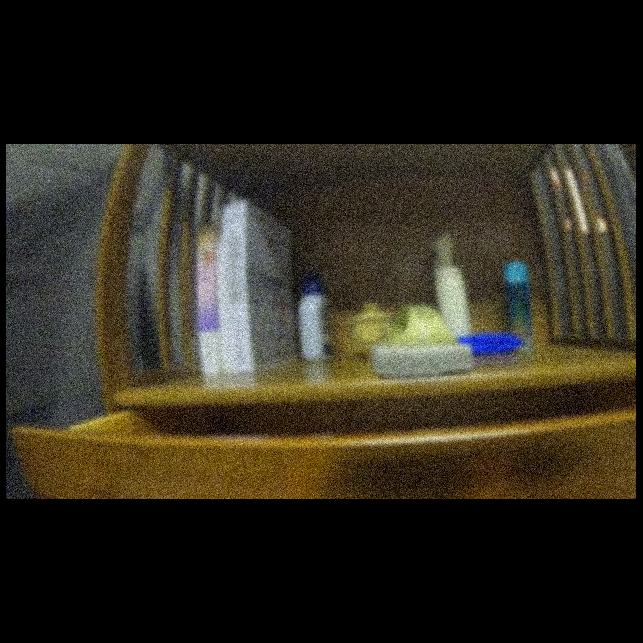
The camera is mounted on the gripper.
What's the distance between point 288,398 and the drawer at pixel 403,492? 15.5 cm
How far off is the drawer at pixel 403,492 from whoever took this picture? 12.6 cm
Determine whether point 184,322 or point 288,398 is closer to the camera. Point 288,398
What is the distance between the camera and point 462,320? 48.7 cm
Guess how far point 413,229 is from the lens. 60.6 cm
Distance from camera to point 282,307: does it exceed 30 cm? Yes
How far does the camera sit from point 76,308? 81.9 cm
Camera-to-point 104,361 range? 31.8 cm
